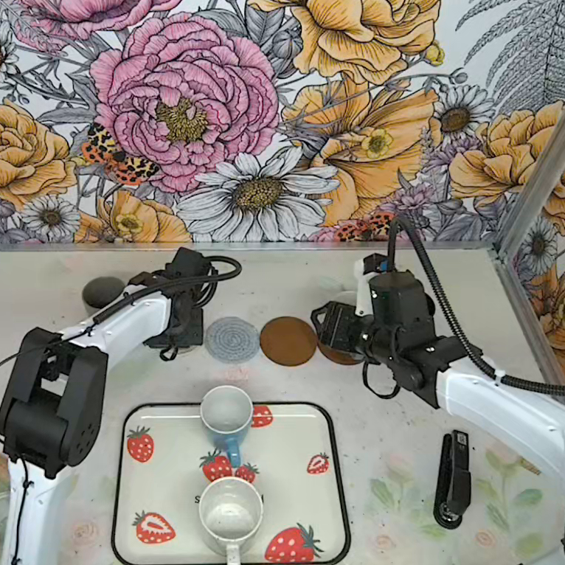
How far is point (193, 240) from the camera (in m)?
1.296
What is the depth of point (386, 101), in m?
1.028
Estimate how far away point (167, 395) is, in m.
1.016
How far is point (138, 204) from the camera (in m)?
1.202
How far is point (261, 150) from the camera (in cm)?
110.1
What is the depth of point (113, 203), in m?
1.202
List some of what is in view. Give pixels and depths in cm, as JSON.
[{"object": "blue white mug", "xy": [227, 410], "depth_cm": 92.8}, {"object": "black handle tool", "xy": [453, 494], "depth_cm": 83.5}]
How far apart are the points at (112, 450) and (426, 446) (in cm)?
52.8
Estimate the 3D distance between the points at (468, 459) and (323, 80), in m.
0.685
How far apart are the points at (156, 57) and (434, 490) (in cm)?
85.1
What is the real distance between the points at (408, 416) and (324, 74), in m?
0.620
